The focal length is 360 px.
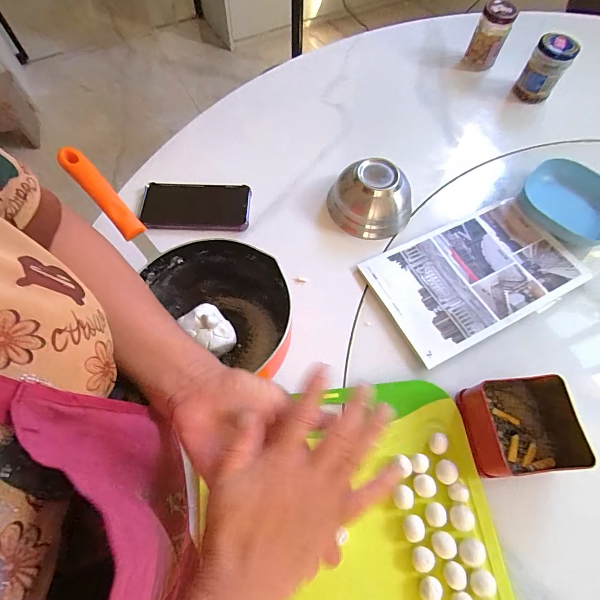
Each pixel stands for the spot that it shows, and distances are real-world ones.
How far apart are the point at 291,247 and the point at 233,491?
36.4 centimetres

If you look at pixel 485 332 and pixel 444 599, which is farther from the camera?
pixel 485 332

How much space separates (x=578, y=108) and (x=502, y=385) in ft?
2.31

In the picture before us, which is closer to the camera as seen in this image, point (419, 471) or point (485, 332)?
point (419, 471)

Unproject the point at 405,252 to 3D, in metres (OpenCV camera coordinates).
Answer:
(0.150, -0.067, 0.512)

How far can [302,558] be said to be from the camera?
0.756 ft

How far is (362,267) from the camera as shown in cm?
49.7

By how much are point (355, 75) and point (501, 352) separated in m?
0.60

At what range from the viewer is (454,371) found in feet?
1.46

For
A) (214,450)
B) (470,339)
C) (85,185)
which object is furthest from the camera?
(470,339)

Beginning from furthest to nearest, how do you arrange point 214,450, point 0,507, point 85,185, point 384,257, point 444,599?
point 384,257 → point 85,185 → point 444,599 → point 214,450 → point 0,507

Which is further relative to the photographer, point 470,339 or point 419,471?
point 470,339

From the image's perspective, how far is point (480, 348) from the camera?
18.06 inches

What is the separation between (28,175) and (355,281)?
0.37m

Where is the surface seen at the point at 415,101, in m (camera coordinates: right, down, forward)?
(0.234, -0.404, 0.737)

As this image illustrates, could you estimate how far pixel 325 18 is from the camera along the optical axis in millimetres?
2152

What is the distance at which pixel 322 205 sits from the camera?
56.3 centimetres

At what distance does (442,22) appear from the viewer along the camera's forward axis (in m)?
0.81

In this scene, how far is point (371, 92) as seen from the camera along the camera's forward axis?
733 millimetres

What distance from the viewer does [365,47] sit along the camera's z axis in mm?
732

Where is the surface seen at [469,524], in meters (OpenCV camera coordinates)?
(0.167, 0.222, 0.358)

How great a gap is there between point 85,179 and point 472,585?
1.868 ft

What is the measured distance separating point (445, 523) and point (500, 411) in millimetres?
142
